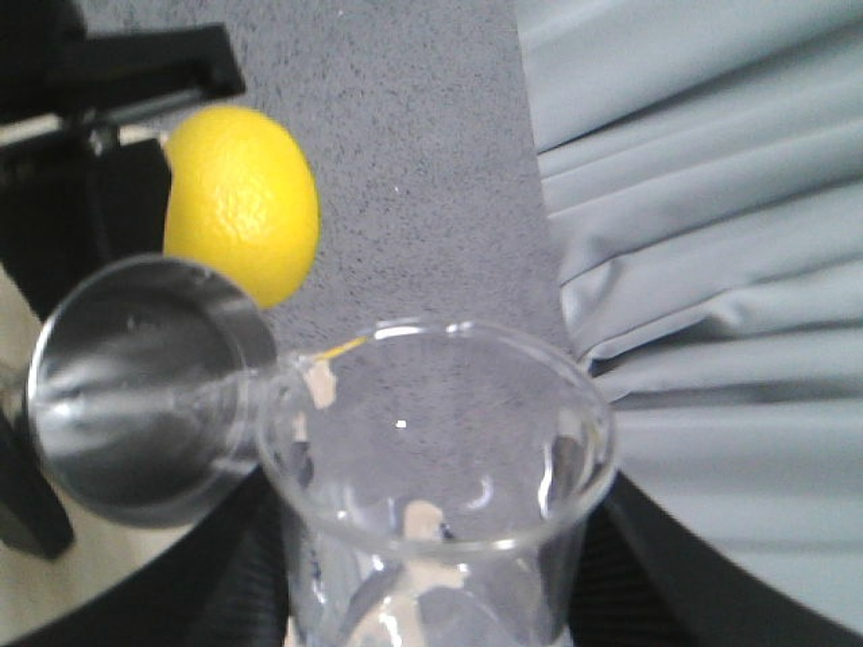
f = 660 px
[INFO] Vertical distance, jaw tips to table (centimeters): 19.3
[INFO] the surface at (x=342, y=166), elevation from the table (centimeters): 0.0
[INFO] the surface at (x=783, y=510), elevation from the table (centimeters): 13.8
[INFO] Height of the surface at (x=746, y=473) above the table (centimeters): 12.1
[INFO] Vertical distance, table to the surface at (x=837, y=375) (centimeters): 19.6
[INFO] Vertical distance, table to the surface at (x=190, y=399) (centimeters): 14.8
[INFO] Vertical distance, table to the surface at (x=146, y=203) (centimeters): 14.3
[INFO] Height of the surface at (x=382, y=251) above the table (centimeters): 0.0
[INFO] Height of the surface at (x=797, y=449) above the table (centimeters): 16.1
